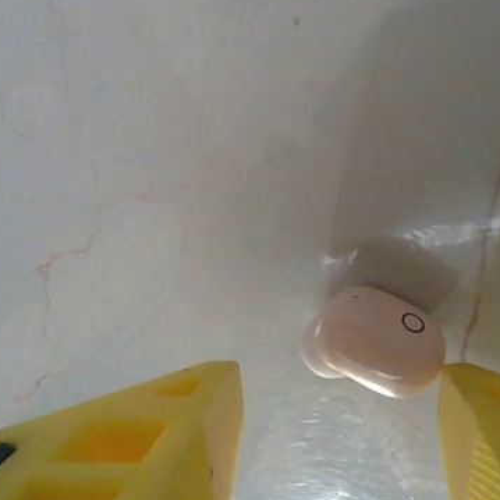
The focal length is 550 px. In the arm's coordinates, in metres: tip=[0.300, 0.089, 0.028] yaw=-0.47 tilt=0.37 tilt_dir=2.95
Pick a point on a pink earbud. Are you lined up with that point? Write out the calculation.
Pink earbud: pixel (375, 340)
Going straight down, the gripper lands at: (342, 385)
Gap right in the picture ≈ 0.004 m
Gap up in the picture ≈ 0.010 m
Picture right, in the arm's axes = (cos(yaw), sin(yaw)) = (cos(-0.47), sin(-0.47)) = (0.892, -0.453)
Picture up, in the arm's axes = (-sin(yaw), cos(yaw)) = (0.453, 0.892)
Move = gap right × picture right + gap up × picture up = 0.004 × (0.892, -0.453) + 0.010 × (0.453, 0.892) = (0.008, 0.007) m
Goal = tip + move = (0.300, 0.089) + (0.008, 0.007) = (0.308, 0.096) m
Distance to move = √(0.008² + 0.007²) = 0.011 m
Lined up (within 0.02 m)? 0.011 < 0.02, so yes
